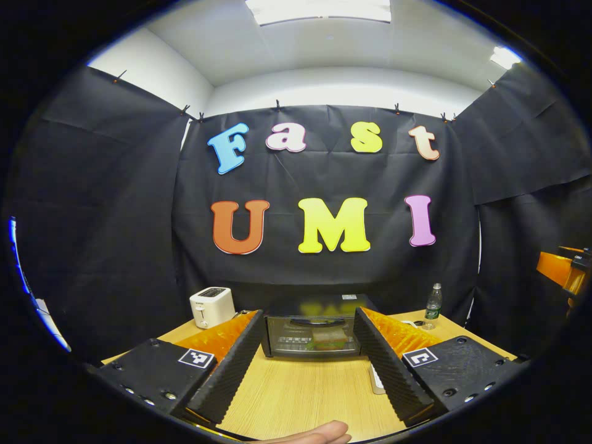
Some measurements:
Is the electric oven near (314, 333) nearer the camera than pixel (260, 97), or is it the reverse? The closer one is the electric oven near (314, 333).
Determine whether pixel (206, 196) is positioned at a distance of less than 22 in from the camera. no
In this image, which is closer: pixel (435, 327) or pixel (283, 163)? It looks like pixel (435, 327) is nearer.
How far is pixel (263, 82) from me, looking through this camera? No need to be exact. I'd say 54 in.
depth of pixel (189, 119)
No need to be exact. Approximately 44 in.
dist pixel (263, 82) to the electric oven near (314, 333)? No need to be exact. 81 in or so.
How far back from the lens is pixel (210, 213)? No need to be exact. 41 in or so.
